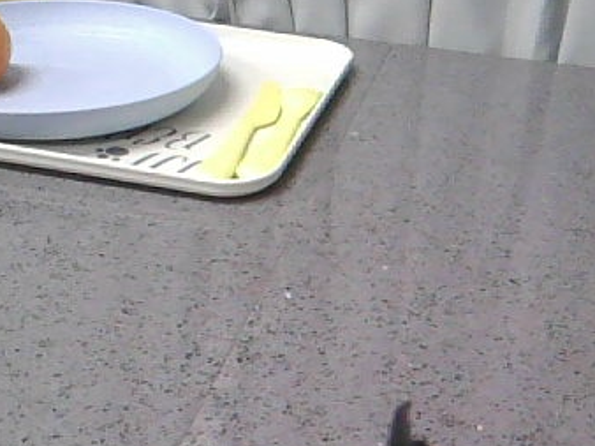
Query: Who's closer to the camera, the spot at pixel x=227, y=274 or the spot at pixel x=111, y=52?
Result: The spot at pixel x=227, y=274
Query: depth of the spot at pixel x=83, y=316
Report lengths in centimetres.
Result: 40.3 cm
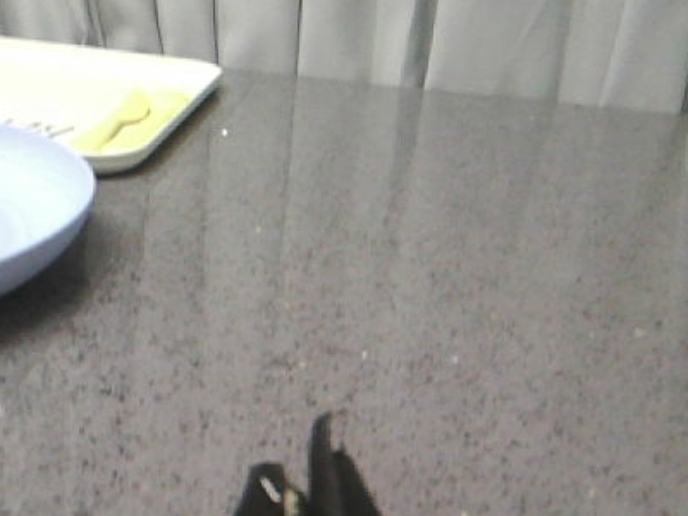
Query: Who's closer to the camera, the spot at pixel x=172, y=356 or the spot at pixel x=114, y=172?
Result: The spot at pixel x=172, y=356
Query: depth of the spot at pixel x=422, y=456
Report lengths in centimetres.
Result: 26.4 cm
